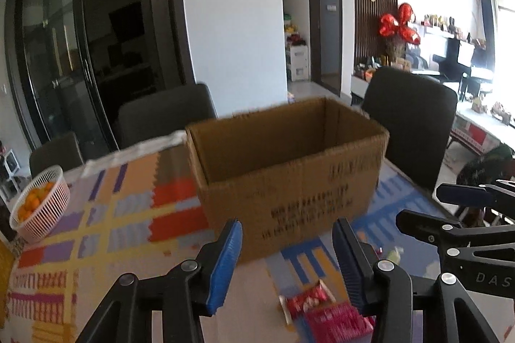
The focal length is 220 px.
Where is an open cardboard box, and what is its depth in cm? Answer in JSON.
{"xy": [290, 171], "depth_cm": 21.8}
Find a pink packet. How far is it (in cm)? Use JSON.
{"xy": [338, 325], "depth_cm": 19.6}
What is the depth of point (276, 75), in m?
1.400
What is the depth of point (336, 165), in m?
0.241
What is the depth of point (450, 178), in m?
1.437
